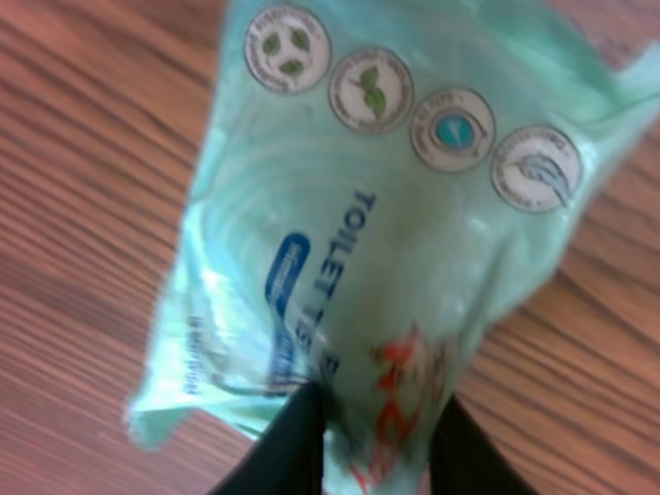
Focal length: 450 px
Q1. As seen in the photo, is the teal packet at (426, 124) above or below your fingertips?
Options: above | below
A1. above

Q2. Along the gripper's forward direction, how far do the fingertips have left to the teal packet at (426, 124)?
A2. 1.5 centimeters

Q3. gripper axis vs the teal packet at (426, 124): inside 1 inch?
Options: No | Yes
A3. No

